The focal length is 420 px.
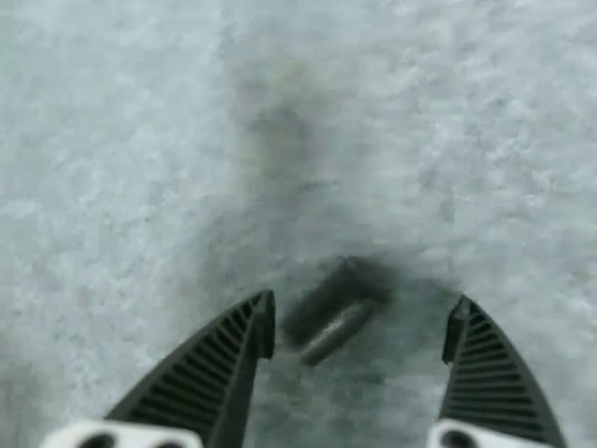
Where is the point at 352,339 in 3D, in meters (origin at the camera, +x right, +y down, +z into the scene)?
(0.014, 0.037, 0.135)

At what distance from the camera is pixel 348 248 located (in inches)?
5.57

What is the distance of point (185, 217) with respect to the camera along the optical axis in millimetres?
174

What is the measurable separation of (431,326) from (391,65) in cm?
9.0

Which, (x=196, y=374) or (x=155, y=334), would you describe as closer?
(x=196, y=374)

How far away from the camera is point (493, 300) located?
12.0 cm

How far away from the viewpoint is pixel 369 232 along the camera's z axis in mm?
140

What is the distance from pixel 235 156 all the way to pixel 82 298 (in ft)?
0.31

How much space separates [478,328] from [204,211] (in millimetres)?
111

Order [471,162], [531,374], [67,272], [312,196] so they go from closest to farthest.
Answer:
[531,374]
[471,162]
[312,196]
[67,272]

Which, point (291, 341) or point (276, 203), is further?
point (276, 203)

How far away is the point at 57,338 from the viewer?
19.0 cm

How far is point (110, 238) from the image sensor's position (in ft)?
0.62

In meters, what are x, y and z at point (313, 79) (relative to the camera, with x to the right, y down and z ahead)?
(0.002, -0.055, 0.161)

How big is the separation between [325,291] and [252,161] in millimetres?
62

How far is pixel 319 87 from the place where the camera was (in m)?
0.16

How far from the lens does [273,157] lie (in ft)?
0.53

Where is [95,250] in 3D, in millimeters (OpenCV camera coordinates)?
(-97, 12, 192)

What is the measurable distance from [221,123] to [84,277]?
94 millimetres

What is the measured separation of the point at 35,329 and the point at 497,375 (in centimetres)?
20.1

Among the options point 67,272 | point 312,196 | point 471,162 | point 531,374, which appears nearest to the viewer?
point 531,374

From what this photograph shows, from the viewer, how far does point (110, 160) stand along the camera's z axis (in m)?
0.20

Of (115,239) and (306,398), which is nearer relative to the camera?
(306,398)
